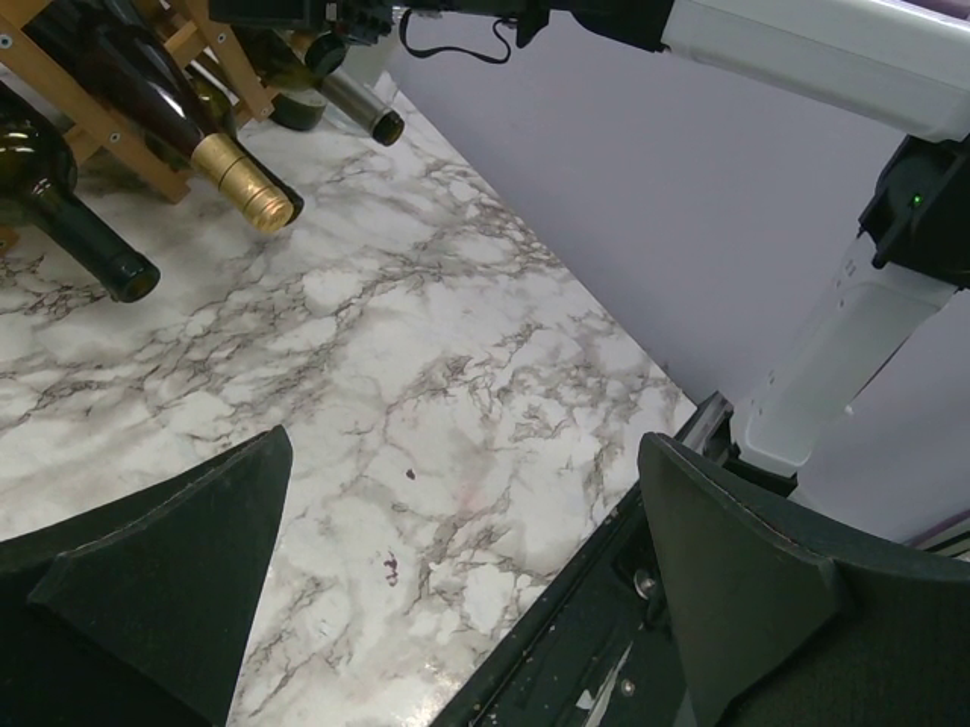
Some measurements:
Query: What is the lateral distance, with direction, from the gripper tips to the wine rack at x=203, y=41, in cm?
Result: 20.0 cm left
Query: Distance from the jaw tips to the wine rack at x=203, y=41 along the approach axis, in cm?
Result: 37.5 cm
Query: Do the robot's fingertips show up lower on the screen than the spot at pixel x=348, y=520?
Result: no
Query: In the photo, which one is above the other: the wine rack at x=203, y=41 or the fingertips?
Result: the wine rack at x=203, y=41
